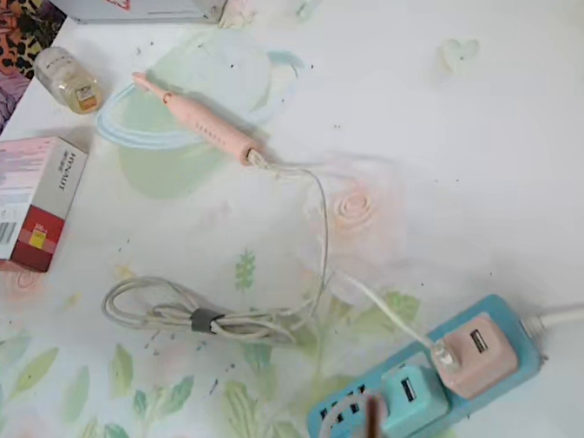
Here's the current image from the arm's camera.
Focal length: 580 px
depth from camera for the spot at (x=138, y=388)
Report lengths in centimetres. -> 54.9 cm
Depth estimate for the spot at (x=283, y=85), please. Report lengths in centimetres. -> 58.5 cm
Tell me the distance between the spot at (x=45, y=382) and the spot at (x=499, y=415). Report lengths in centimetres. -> 42.4 cm
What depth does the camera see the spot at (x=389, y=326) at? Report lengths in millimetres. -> 448 mm
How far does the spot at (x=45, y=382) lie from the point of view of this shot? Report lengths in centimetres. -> 60.5 cm
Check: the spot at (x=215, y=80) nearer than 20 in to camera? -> nope
